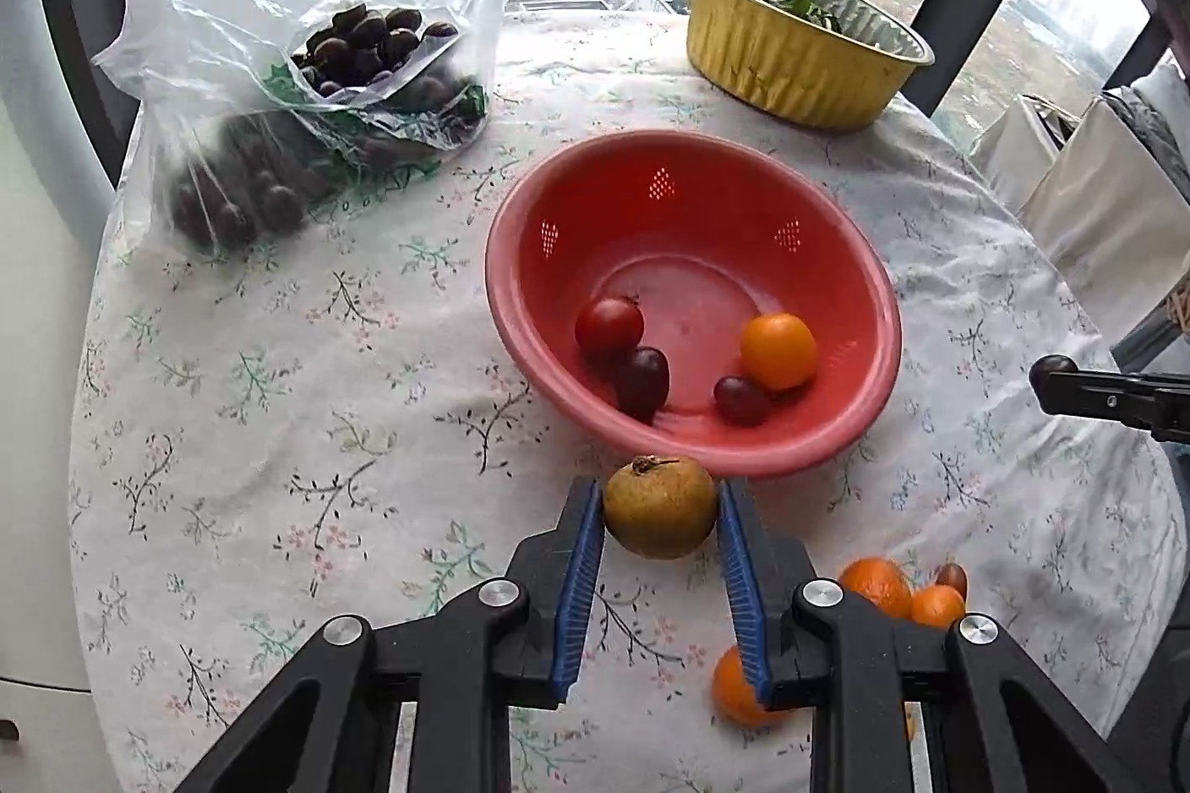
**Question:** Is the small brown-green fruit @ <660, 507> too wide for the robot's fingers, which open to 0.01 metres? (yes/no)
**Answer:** Yes.

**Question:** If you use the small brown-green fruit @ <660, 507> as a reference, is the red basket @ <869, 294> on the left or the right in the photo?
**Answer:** Right.

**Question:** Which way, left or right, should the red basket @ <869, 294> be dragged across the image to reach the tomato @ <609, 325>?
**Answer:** Left.

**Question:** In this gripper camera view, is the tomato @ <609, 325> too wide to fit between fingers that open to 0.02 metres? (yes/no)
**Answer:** Yes.

